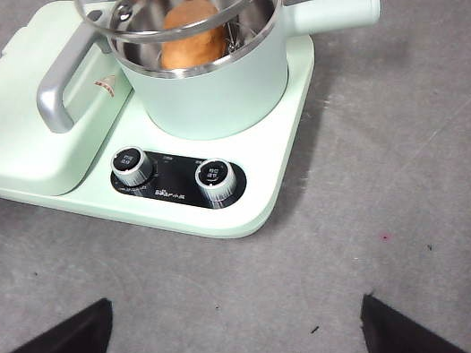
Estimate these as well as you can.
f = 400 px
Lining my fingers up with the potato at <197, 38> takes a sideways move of 33 millimetres left.
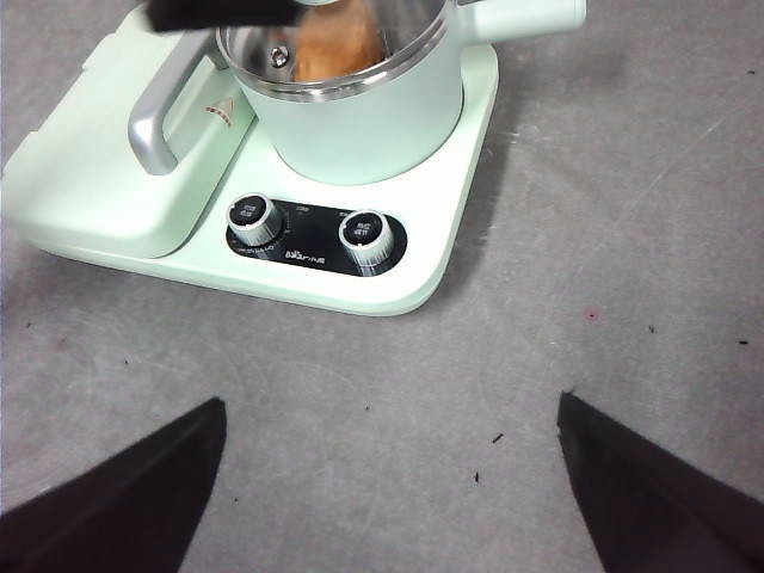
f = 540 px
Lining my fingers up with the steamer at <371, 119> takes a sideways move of 13 millimetres left.
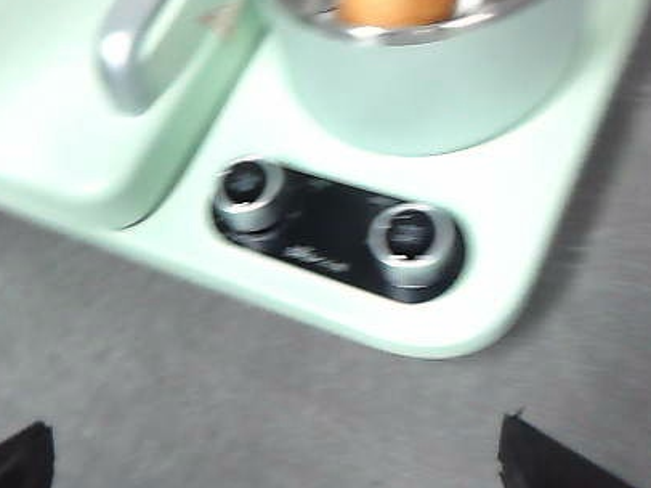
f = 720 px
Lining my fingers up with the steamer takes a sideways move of 62 millimetres right.
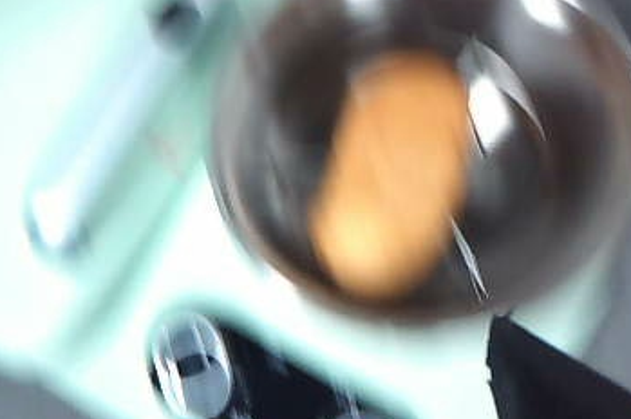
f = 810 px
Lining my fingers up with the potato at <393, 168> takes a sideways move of 56 millimetres right.
